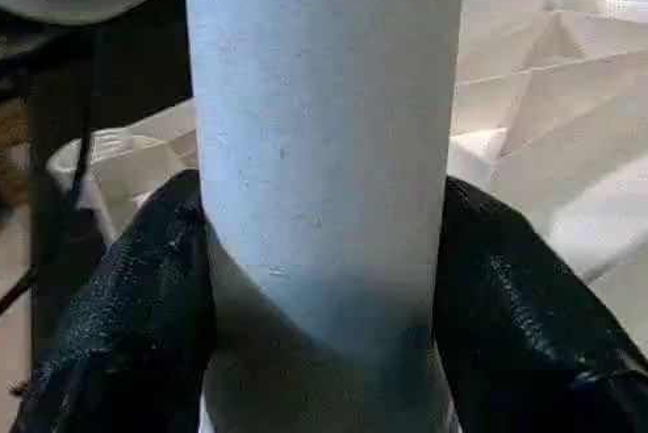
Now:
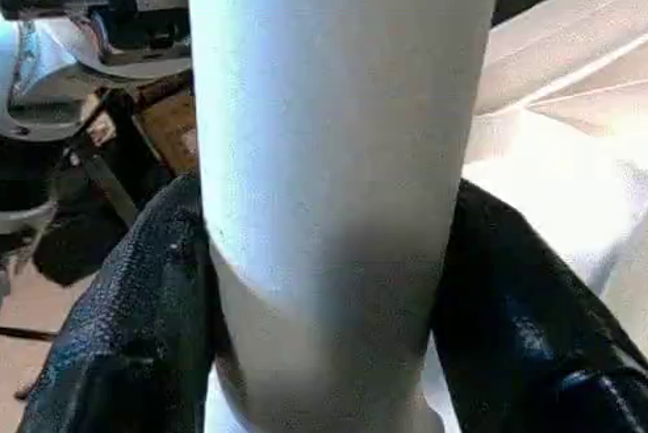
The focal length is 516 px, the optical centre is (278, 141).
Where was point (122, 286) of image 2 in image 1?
on the gripper
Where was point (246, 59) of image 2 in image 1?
moved
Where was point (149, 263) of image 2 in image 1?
on the gripper
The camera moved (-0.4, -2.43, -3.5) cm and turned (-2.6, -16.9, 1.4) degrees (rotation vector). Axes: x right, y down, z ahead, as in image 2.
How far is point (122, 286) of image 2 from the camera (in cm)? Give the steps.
Same point in image 1: it moves with the camera, so can't triangulate
Depth by eye ≈ 7.0 cm
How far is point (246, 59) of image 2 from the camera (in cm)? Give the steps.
Same point in image 1: it moved, so can't triangulate
Depth by eye ≈ 6.7 cm
